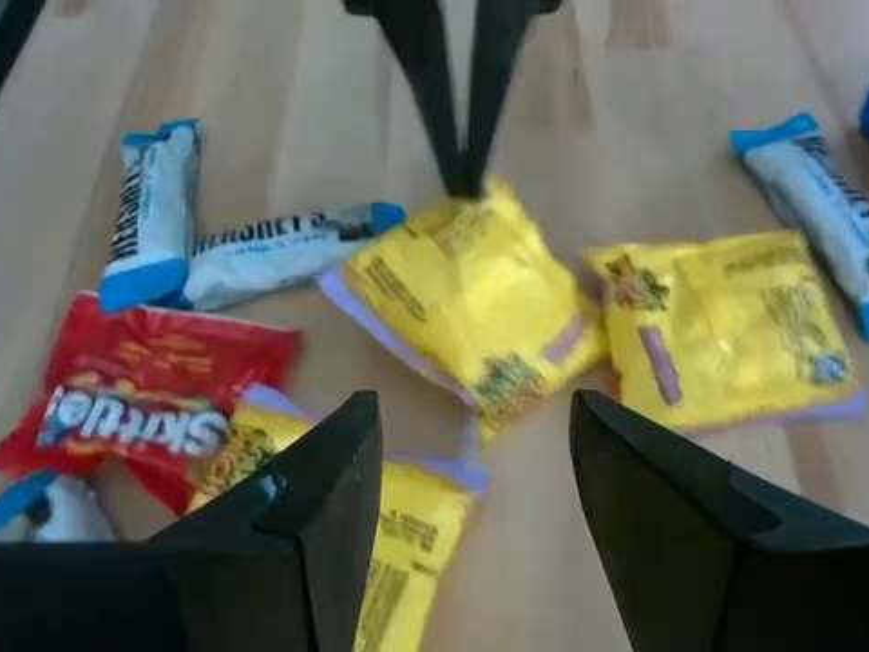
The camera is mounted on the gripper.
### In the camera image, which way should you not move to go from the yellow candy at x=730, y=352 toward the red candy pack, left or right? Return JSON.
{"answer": "right"}

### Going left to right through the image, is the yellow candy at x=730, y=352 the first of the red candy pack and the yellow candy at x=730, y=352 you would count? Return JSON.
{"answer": "no"}

